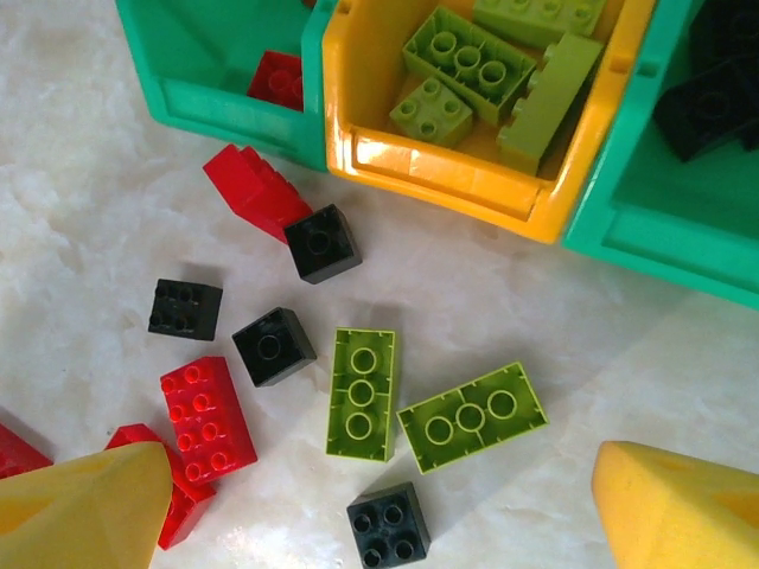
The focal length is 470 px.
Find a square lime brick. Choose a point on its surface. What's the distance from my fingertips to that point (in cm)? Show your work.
Where the fingertips would meet: pixel (382, 465), depth: about 9.3 cm
Square lime brick: pixel (496, 408), depth: about 22.1 cm
Ahead = object depth - fingertip depth = 22.1 - 9.3 = 12.8 cm
Right of the fingertips: about 5.5 cm
Down from the fingertips: about 2.1 cm
Distance = sqrt(ahead^2 + right^2 + down^2) = sqrt(12.8^2 + 5.5^2 + 2.1^2) = 14.1 cm
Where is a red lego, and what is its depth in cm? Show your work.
Location: (215, 441)
Opposite edges: (188, 363), (224, 474)
Apparent size = sqrt((224 - 188)^2 + (474 - 363)^2) = 117 px
Physical size: about 6.1 cm
Distance = focal length * physical size / apparent size = 470 * 6.1 / 117 = 24.5 cm
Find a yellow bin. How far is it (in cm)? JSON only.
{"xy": [368, 80], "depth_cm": 22.8}
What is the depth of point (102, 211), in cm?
31.2
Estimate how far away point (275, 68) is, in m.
0.27
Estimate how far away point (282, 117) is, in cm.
23.7
